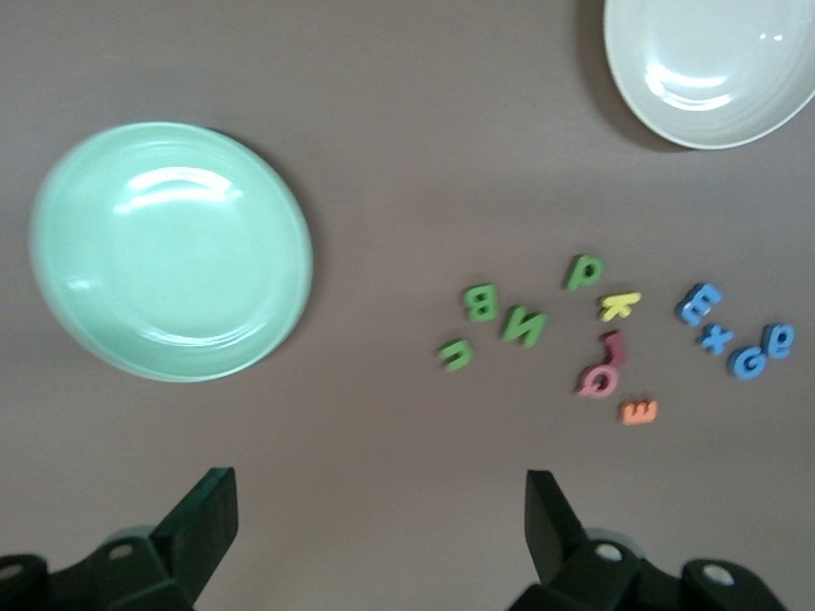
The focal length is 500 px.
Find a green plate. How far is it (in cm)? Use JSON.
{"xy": [171, 245], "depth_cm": 39.3}
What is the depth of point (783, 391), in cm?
50.0
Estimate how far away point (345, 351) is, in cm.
43.7
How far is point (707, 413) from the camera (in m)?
0.50
